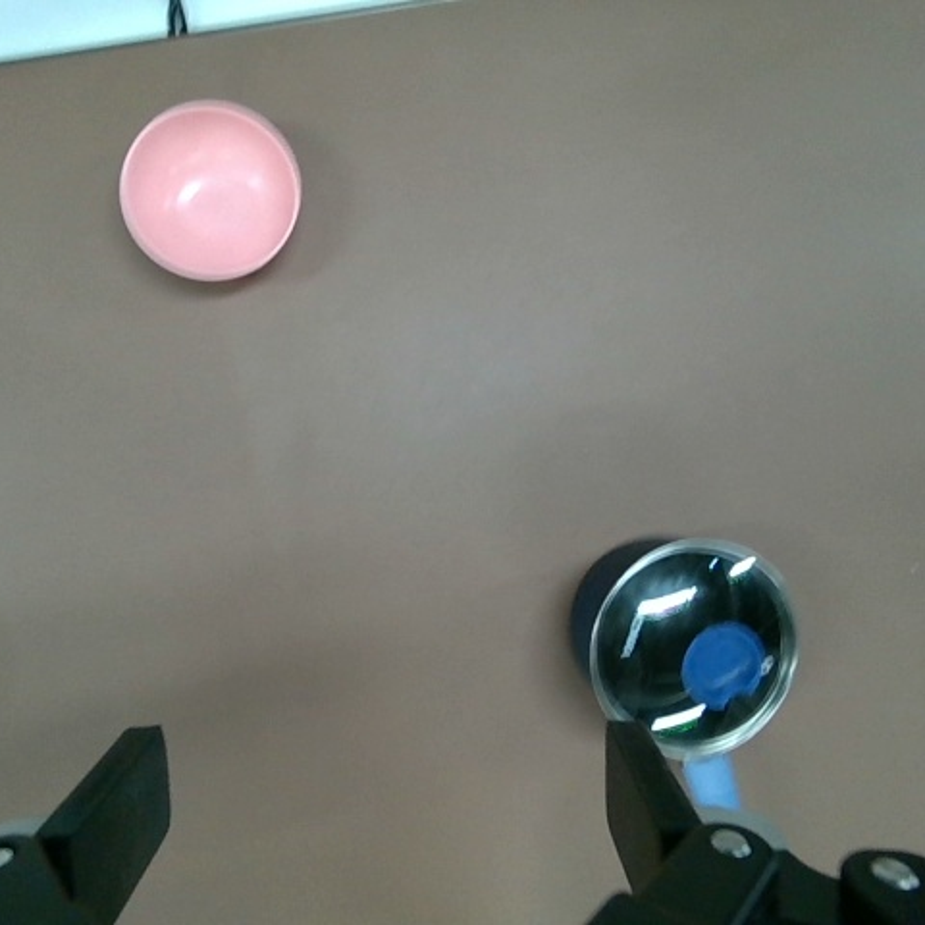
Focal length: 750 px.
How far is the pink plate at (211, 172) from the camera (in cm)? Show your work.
True span ~ 13.8 cm
Edges: (210, 101), (210, 280)
Apparent span = 280 - 101 = 179 px
Distance from the camera = focal length * true span / apparent span = 750 * 13.8 / 179 = 57.8 cm
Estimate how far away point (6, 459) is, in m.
0.61
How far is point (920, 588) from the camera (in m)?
0.69
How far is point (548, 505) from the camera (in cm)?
65.5
